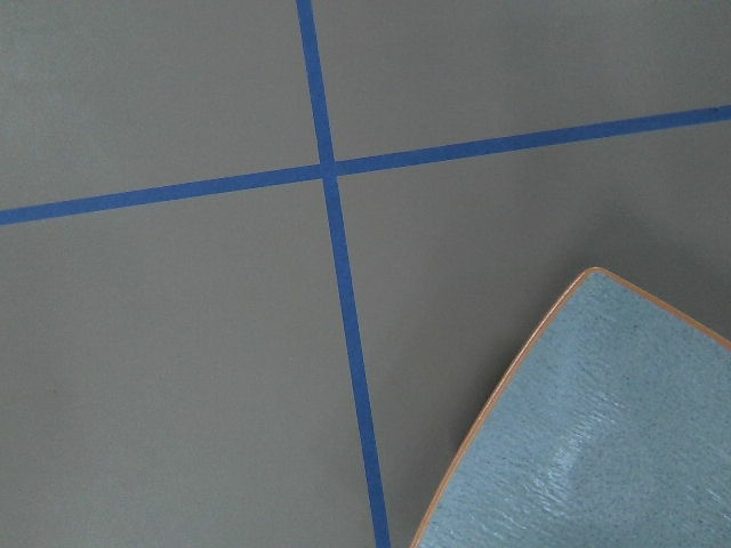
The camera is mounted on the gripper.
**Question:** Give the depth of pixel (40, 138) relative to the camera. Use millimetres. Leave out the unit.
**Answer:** 365

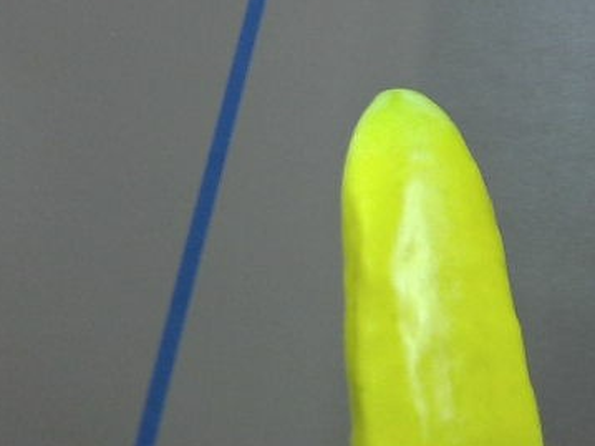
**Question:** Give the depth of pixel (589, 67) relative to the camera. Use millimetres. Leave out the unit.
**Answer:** 364

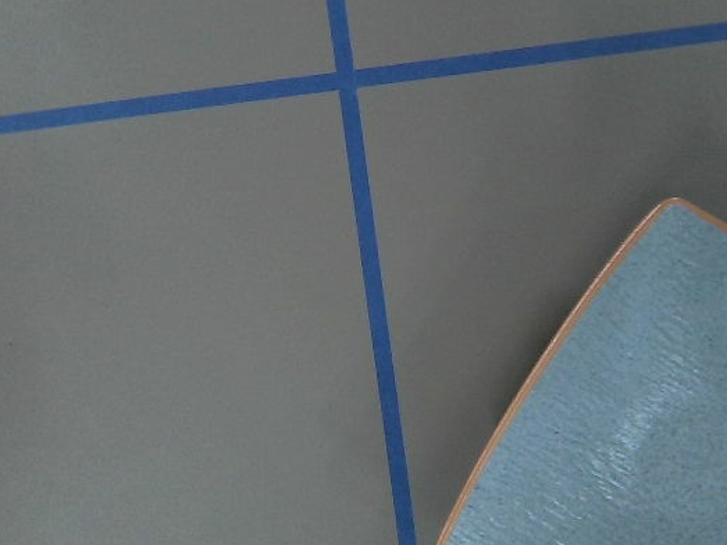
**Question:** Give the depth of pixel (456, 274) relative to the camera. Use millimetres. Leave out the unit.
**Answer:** 356

